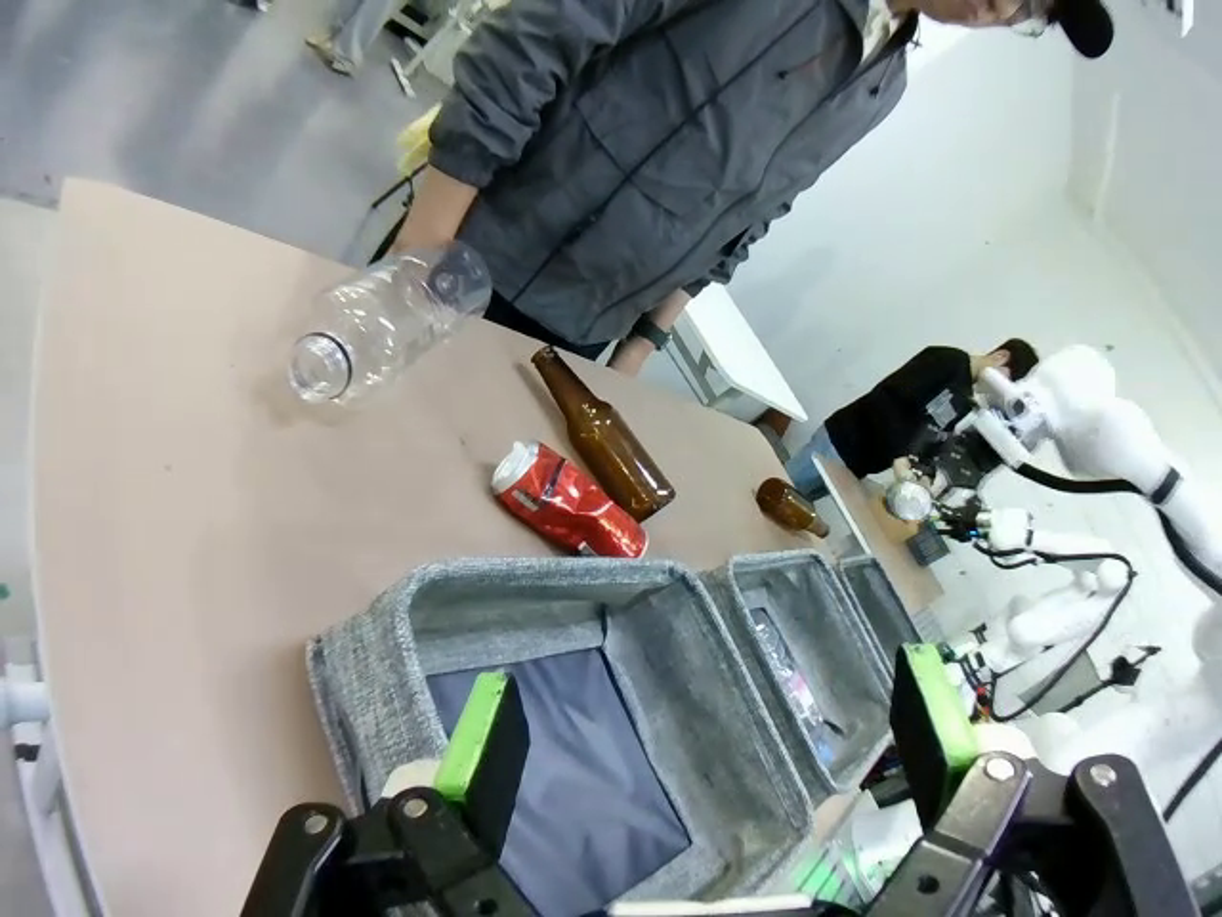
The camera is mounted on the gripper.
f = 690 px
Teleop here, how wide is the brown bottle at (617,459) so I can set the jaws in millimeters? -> 55
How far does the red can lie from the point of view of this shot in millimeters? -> 499
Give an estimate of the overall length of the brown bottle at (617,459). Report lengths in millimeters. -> 193
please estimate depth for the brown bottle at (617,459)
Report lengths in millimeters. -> 623
